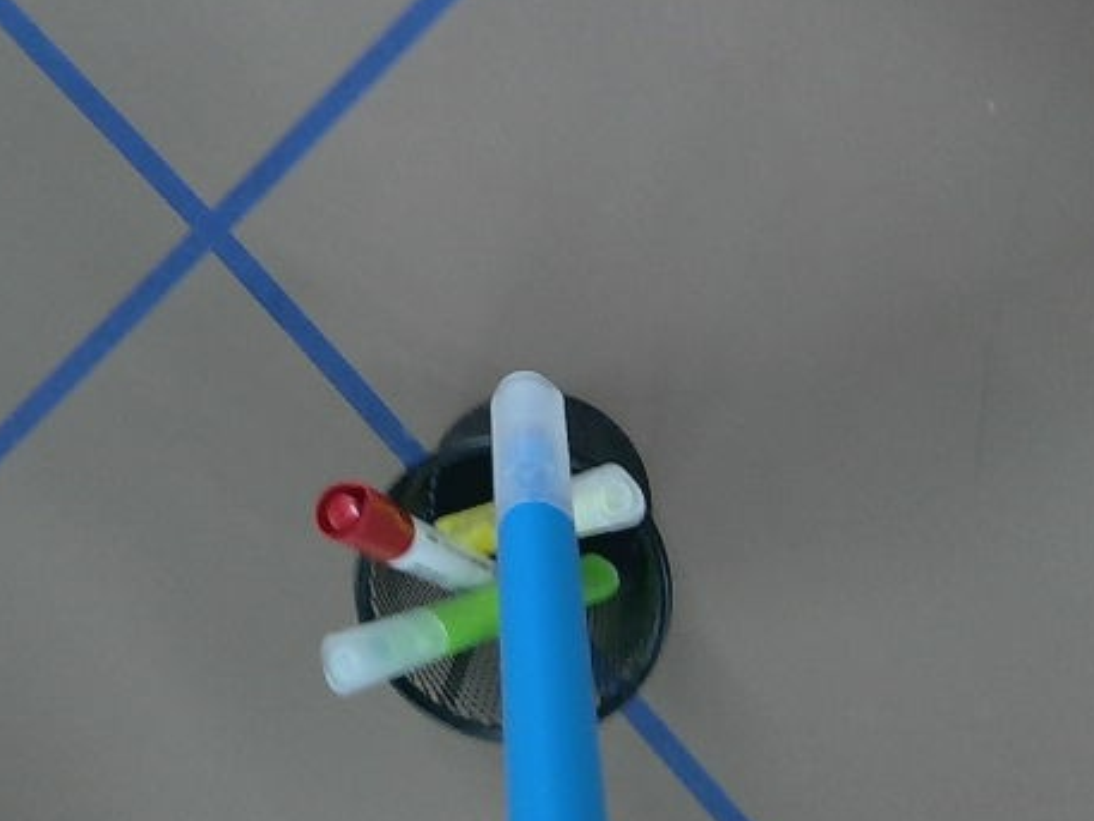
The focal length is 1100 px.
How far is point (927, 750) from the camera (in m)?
0.400
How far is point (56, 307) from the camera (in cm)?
41.9
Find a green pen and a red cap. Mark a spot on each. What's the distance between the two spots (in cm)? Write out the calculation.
Green pen: pixel (377, 652), depth ≈ 30.4 cm
Red cap: pixel (357, 515), depth ≈ 27.8 cm
Difference across the image ≈ 4.1 cm
Depth difference = 30.4 - 27.8 = 2.6 cm
Straight-line distance = sqrt(difference across the image^2 + depth difference^2) = sqrt(4.1^2 + 2.6^2) = 4.9 cm
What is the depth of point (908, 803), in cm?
40.4
